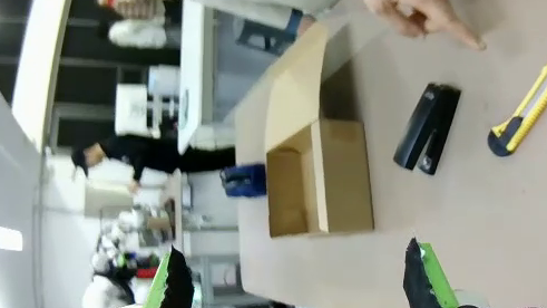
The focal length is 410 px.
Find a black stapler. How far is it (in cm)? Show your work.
Pixel: (431, 117)
Edge pixels: (413, 168), (441, 85)
Apparent size = sqrt((441 - 413)^2 + (168 - 85)^2) = 88 px
Physical size: about 11.0 cm
Distance from the camera = focal length * physical size / apparent size = 410 * 11.0 / 88 = 51.2 cm
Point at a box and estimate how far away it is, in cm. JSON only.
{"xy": [318, 165], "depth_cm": 63.0}
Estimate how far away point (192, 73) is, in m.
2.201
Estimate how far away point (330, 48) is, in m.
0.793
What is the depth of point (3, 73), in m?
5.537
